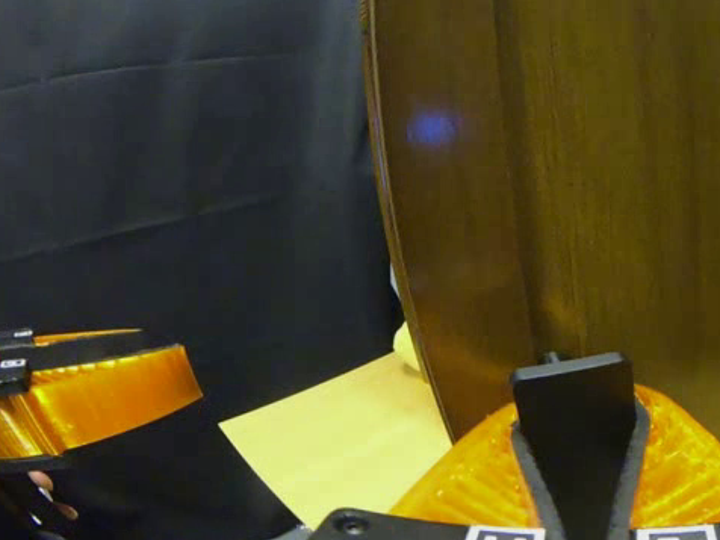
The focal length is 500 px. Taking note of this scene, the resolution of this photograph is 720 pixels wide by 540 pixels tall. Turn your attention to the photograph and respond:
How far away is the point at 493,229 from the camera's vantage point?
5.38 inches

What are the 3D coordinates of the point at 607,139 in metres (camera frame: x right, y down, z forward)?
(0.074, -0.045, 0.128)

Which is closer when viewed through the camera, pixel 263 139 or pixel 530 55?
pixel 530 55

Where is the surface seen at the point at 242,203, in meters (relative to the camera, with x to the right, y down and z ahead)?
(-0.298, -0.166, 1.177)

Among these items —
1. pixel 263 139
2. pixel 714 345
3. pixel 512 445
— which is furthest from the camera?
pixel 263 139

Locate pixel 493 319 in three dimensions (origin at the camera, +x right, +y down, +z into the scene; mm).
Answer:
(40, 18, 144)

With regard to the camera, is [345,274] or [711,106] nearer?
[711,106]

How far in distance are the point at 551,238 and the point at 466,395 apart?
0.064m

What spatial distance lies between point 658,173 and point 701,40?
57mm

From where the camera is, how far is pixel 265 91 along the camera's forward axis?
44.38 inches

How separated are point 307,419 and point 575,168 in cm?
74.2

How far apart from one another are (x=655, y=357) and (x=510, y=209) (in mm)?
88

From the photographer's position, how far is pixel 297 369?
132.4cm

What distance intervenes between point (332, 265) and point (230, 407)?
54.3cm

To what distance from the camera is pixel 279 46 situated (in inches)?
43.44

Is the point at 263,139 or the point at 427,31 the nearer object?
the point at 427,31

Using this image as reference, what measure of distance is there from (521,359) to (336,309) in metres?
1.177

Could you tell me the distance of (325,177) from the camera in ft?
4.039

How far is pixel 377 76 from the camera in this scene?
0.119 meters

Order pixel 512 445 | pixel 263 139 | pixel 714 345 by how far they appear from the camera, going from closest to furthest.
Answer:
pixel 512 445 → pixel 714 345 → pixel 263 139

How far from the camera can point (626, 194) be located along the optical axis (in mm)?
134

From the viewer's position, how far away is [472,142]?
128 mm

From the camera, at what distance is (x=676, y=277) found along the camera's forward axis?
14.4 cm
